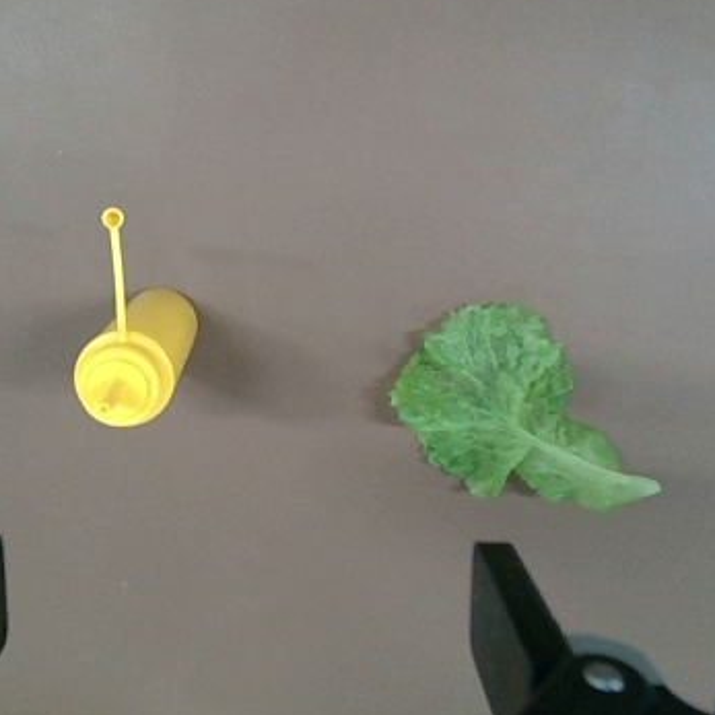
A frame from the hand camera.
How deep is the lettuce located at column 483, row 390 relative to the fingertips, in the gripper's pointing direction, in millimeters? 335 millimeters ahead.
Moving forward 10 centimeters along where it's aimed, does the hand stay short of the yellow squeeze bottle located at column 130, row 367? Yep
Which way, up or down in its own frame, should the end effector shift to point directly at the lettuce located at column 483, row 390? Go down.
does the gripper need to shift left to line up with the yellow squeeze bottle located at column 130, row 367 Yep
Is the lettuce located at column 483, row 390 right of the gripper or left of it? right
